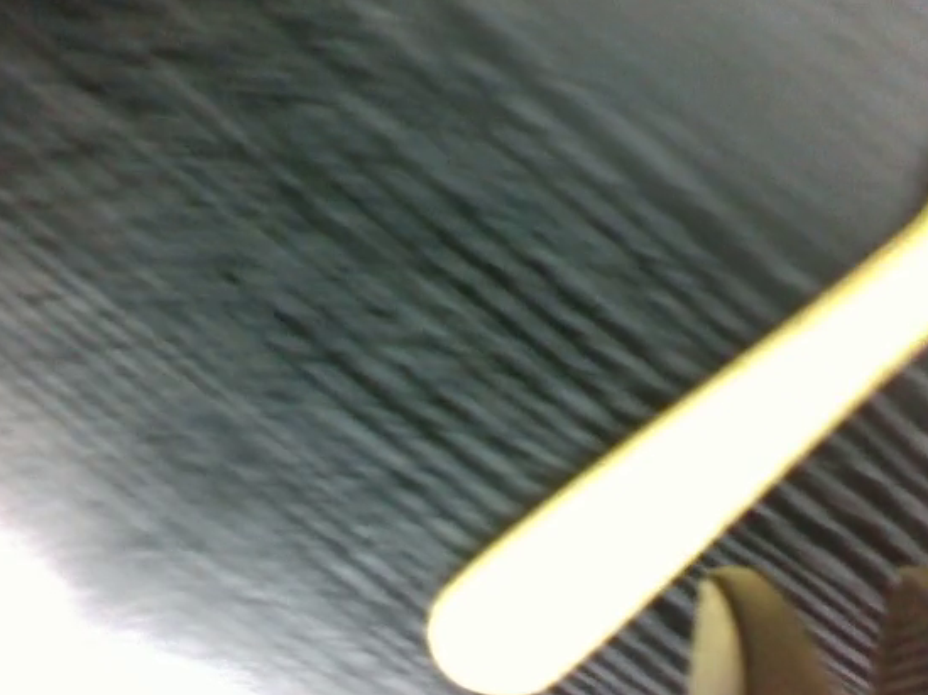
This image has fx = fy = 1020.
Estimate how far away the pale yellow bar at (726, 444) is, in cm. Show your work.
Actual size ~ 2.1 cm
Opposite edges: (687, 397), (765, 491)
Size in the image = sqrt((765 - 687)**2 + (491 - 397)**2) = 122 px
Distance = focal length * actual size / size in the image = 1020 * 2.1 / 122 = 17.6 cm
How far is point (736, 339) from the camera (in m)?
0.175
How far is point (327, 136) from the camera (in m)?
0.168
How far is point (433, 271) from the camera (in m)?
0.175
